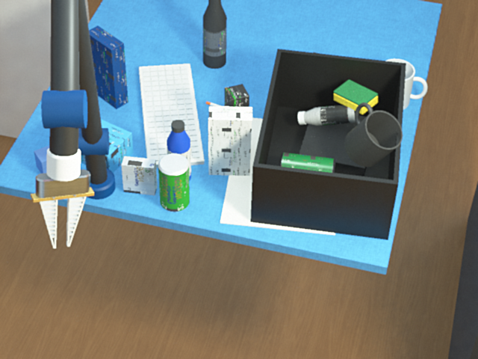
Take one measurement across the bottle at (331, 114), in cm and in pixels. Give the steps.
Actual size ≈ 13.3 cm
Opposite edges: (298, 118), (354, 113)
Apparent size = √((354 − 298)² + (118 − 113)²) = 56 px
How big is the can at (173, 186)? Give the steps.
Actual size ≈ 13.2 cm
Opposite edges: (172, 153), (175, 211)
Apparent size = √((175 − 172)² + (211 − 153)²) = 58 px
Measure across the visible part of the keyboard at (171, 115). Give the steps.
Actual size ≈ 12.7 cm
Opposite edges: (144, 118), (196, 113)
Apparent size = √((196 − 144)² + (118 − 113)²) = 52 px
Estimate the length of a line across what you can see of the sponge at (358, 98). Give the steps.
Actual size ≈ 9.0 cm
Opposite edges: (338, 88), (372, 105)
Apparent size = √((372 − 338)² + (105 − 88)²) = 38 px
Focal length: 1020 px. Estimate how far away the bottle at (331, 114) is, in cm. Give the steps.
Distance = focal length × actual size ÷ apparent size = 1020 × 13.3 ÷ 56 = 242.2 cm
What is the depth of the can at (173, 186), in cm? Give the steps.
Distance = focal length × actual size ÷ apparent size = 1020 × 13.2 ÷ 58 = 232.1 cm
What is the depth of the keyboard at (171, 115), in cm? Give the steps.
Distance = focal length × actual size ÷ apparent size = 1020 × 12.7 ÷ 52 = 249.1 cm
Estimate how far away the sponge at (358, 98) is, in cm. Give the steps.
Distance = focal length × actual size ÷ apparent size = 1020 × 9.0 ÷ 38 = 241.6 cm
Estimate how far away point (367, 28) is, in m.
2.727
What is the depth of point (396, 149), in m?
2.138
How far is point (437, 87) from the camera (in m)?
3.843
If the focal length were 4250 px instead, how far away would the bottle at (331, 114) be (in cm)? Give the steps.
Distance = focal length × actual size ÷ apparent size = 4250 × 13.3 ÷ 56 = 1009.4 cm
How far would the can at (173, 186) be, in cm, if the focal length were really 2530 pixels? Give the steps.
Distance = focal length × actual size ÷ apparent size = 2530 × 13.2 ÷ 58 = 575.8 cm
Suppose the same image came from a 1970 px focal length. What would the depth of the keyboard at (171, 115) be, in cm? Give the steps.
Distance = focal length × actual size ÷ apparent size = 1970 × 12.7 ÷ 52 = 481.1 cm
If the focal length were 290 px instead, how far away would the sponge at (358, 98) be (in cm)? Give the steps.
Distance = focal length × actual size ÷ apparent size = 290 × 9.0 ÷ 38 = 68.7 cm
